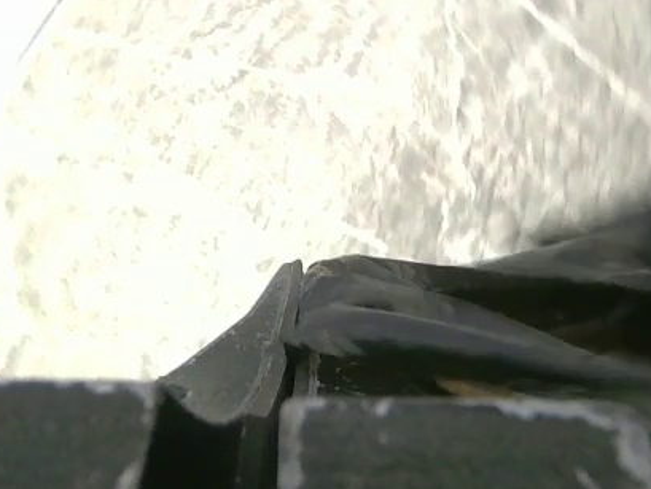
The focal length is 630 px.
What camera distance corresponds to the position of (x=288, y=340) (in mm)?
98

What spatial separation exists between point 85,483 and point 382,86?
41.8 cm

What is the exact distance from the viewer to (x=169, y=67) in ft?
1.611

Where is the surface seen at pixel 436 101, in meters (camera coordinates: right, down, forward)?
(0.075, -0.097, 0.413)

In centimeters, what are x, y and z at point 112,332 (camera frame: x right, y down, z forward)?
(-15.0, 6.1, 44.5)

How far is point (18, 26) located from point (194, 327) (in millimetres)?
347

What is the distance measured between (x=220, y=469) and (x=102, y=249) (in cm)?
44.5

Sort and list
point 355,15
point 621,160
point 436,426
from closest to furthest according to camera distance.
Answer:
point 436,426, point 621,160, point 355,15

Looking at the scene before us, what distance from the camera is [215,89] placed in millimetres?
471

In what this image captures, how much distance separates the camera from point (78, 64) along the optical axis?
52.2cm

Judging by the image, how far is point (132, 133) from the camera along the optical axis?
0.485 meters

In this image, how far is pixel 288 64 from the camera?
1.499 ft

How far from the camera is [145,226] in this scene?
1.504 ft

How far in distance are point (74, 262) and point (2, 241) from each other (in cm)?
7.5

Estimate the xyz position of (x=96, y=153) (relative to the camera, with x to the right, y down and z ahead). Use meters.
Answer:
(-0.181, -0.072, 0.491)

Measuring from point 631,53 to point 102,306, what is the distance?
396 millimetres

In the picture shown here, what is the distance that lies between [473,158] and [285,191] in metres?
0.129

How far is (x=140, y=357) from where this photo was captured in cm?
43.2

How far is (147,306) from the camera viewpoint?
441 mm

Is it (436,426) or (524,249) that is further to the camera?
(524,249)

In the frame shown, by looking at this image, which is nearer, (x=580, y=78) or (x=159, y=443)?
(x=159, y=443)

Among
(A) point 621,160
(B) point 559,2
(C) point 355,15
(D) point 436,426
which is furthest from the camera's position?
(C) point 355,15
